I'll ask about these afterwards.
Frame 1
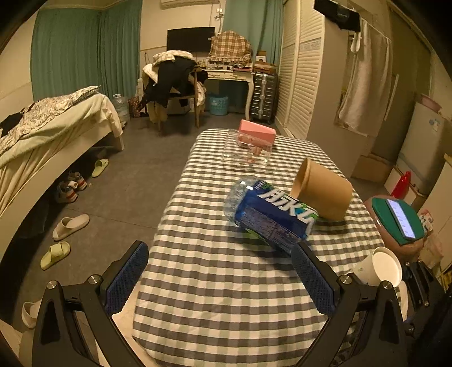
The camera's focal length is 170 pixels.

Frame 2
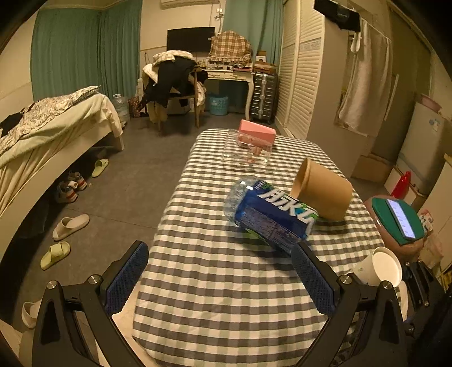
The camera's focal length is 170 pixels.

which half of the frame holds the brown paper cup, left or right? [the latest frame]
right
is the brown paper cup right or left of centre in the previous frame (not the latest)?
right
